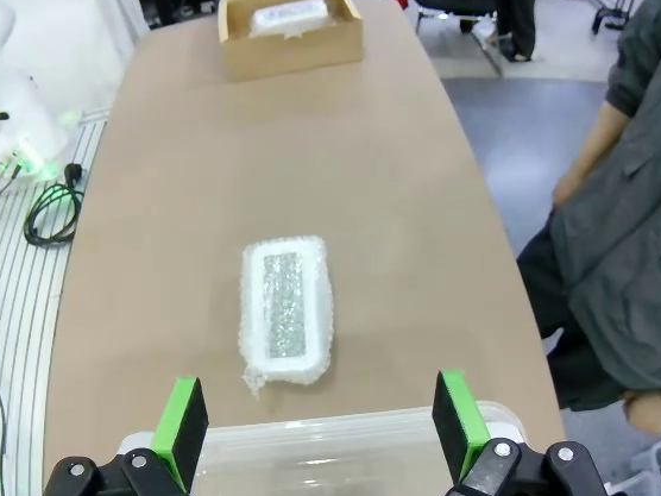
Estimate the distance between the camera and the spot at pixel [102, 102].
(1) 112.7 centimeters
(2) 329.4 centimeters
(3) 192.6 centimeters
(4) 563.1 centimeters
3
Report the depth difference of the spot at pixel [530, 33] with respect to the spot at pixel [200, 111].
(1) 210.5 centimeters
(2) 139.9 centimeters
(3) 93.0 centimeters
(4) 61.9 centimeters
2
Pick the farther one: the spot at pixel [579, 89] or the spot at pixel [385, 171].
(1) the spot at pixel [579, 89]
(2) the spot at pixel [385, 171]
1
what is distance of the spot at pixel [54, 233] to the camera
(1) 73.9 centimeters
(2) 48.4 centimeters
1
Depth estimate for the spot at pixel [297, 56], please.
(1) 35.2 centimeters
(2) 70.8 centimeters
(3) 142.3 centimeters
2
